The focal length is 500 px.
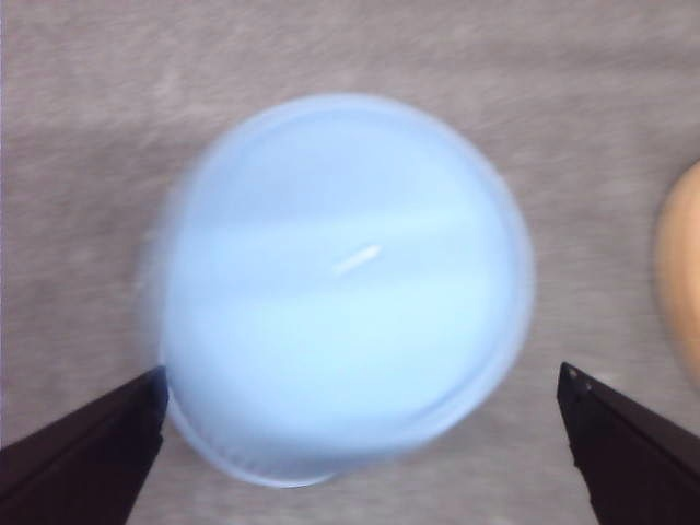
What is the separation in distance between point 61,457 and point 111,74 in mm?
179

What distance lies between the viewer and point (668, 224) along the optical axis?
0.717ft

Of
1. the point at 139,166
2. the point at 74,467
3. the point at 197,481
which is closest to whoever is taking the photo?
the point at 74,467

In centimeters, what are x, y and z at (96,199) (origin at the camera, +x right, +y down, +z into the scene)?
(-10.1, -2.4, 18.9)

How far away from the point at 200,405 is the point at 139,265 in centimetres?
5.7

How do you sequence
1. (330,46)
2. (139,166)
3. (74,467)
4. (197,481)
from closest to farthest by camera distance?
(74,467), (197,481), (139,166), (330,46)

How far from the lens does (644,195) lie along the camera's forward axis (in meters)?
0.225

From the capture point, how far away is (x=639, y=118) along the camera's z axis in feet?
0.778

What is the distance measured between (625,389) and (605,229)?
6.8 cm

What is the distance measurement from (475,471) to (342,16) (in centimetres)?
20.2

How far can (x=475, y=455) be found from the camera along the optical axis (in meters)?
0.181

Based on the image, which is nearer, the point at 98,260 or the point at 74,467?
the point at 74,467

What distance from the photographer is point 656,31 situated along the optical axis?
25.7 cm

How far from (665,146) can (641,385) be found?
0.375ft

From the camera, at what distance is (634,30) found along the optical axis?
0.254m

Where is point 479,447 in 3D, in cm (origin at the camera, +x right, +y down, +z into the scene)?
(4.2, 6.8, 18.2)

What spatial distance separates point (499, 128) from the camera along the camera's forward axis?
22.4 cm

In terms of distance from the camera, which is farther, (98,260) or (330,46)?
(330,46)

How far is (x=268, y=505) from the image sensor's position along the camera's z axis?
16.7cm

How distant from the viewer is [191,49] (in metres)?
0.214

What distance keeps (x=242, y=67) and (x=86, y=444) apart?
0.178 metres

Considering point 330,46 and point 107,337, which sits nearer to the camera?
point 107,337

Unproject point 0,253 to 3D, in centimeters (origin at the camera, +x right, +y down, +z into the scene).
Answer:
(-13.0, -0.3, 17.9)
